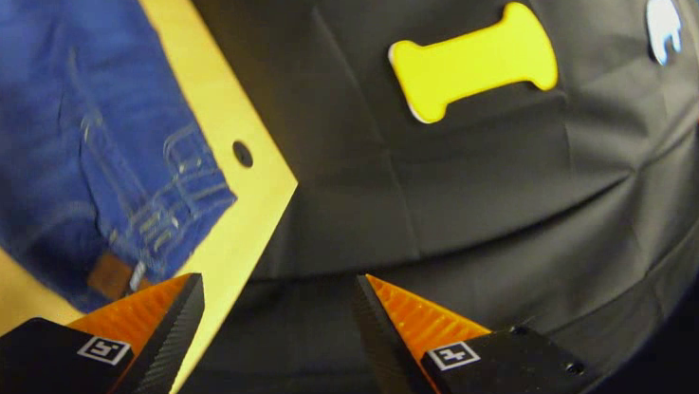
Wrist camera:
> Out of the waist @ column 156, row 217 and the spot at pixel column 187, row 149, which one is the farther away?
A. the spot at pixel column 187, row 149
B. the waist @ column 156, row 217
A
